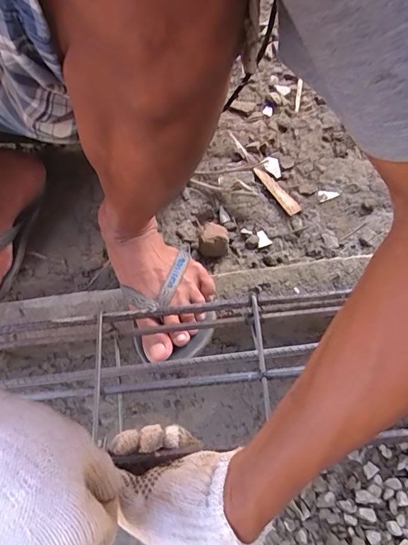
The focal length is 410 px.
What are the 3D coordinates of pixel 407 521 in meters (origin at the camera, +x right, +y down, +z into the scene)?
(0.308, 0.377, 0.597)

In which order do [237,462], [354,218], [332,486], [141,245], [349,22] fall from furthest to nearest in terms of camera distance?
[354,218] > [332,486] > [141,245] > [237,462] > [349,22]

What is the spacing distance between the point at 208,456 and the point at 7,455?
0.162 meters

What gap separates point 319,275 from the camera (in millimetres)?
547

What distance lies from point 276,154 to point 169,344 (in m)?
0.428

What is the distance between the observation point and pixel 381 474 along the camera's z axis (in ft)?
2.047

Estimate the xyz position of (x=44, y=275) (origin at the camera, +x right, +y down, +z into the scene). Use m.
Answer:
(-0.260, 0.005, 0.668)

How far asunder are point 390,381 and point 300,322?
0.399 meters

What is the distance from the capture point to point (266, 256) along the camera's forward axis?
66.3 centimetres

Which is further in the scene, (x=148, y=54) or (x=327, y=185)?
(x=327, y=185)

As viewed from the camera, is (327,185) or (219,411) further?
(327,185)

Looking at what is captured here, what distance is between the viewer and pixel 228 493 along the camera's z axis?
0.270 metres

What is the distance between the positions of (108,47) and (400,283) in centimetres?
19.0

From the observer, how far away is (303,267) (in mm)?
551

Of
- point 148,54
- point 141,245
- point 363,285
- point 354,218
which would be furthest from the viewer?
point 354,218

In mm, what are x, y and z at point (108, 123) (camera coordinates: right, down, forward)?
(-66, -102, 288)

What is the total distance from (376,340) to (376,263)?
0.043m

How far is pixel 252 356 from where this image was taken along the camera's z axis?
1.325 feet

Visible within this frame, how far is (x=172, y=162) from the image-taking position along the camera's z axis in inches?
12.13

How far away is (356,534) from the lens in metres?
0.597

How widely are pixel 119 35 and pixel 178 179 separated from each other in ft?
0.487

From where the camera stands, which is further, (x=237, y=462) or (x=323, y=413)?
(x=237, y=462)

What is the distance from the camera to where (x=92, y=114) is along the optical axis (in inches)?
11.44
